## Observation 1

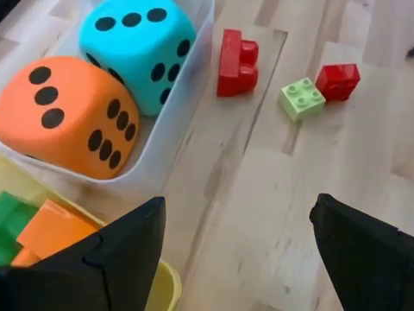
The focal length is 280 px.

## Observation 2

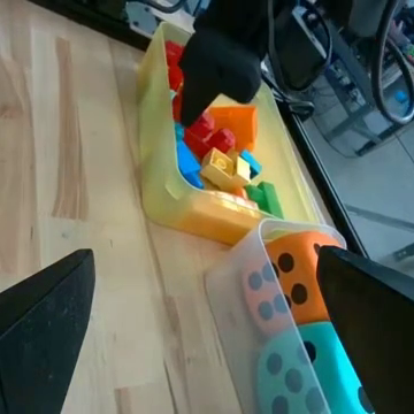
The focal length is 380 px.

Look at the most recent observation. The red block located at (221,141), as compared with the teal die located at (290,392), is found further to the left in the image.
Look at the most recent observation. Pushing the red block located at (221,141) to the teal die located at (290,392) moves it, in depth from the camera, closer
